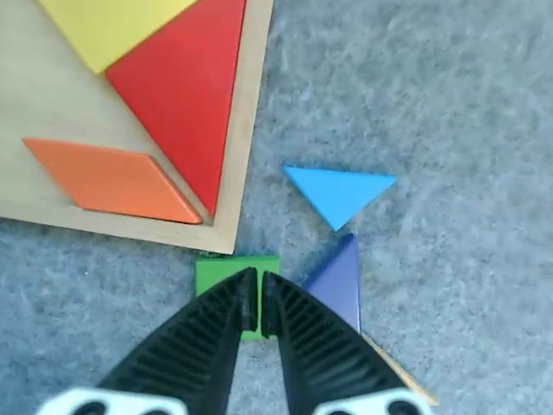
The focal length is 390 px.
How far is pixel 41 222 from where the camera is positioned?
157mm

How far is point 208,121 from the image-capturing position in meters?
0.153

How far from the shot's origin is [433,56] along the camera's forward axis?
16.2 cm

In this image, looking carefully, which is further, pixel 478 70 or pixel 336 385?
pixel 478 70

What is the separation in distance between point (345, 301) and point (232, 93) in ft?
0.317

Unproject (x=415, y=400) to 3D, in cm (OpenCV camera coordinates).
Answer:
(2.5, 3.7, 7.4)

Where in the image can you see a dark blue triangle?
(339, 278)

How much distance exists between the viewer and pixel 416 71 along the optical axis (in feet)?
0.534

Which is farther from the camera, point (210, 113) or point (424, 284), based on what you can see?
point (424, 284)

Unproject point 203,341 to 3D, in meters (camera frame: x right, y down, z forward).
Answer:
(-0.020, 0.032, 0.093)

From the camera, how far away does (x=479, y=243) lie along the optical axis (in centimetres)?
17.3

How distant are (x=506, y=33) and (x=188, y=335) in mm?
169

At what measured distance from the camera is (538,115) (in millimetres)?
167

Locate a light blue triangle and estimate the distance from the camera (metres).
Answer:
(339, 191), 0.160 metres

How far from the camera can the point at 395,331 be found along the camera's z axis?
179 millimetres

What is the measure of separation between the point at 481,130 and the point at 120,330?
0.587 feet

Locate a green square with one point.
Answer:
(217, 275)

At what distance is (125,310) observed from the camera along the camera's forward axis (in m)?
0.172

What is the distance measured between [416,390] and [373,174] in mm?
102

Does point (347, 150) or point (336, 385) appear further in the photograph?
point (347, 150)
